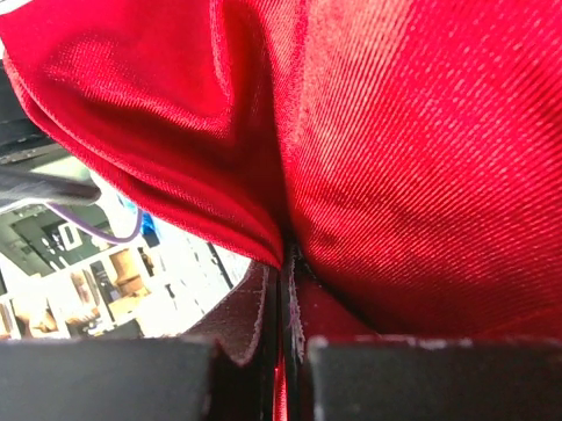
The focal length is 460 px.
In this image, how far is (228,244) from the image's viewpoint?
0.400ft

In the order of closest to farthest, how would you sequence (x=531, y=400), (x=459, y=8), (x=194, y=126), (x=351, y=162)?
(x=531, y=400) → (x=459, y=8) → (x=351, y=162) → (x=194, y=126)

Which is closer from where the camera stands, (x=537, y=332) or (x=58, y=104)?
(x=537, y=332)

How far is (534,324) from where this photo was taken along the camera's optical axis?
0.246ft

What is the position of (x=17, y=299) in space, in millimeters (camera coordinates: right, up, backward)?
(-1963, -666, -3427)

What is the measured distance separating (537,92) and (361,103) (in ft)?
0.096

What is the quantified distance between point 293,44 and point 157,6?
0.119ft

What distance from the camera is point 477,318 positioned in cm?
8.4

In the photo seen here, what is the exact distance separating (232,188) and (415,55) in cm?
6.7

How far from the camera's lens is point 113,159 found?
0.108 metres

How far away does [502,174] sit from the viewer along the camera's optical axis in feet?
0.213

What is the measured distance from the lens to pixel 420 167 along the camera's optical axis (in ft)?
0.246

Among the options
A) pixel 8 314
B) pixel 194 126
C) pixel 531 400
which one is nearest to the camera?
pixel 531 400

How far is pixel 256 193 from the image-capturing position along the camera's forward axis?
0.413ft

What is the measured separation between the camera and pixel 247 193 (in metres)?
0.125

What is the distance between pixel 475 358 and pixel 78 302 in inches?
148.98

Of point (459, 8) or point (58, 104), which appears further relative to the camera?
point (58, 104)

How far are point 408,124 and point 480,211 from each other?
1.8 cm

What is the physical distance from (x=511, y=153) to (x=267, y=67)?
0.202ft

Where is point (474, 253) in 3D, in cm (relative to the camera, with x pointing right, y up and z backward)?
(3.2, -0.7, -7.6)

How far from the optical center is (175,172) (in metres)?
0.113

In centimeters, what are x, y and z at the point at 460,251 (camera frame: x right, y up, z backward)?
(3.1, -0.7, -7.7)
